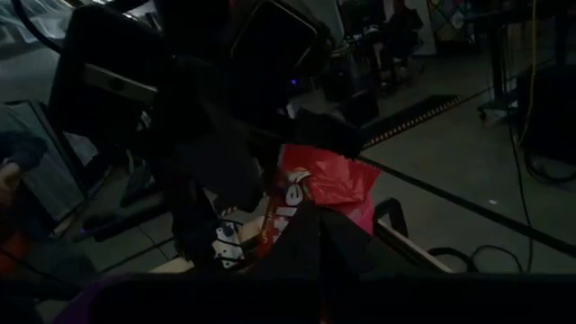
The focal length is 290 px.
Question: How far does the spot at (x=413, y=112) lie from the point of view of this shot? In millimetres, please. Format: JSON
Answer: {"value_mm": 3607}

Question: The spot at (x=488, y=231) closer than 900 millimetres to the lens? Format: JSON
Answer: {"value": false}

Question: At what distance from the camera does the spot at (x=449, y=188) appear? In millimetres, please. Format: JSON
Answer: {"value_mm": 2091}

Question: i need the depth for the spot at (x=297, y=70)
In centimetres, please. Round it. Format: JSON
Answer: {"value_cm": 20}

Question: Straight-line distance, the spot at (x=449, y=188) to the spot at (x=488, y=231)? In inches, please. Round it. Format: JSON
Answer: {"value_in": 20}

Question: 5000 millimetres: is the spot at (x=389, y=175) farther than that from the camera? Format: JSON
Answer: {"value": false}

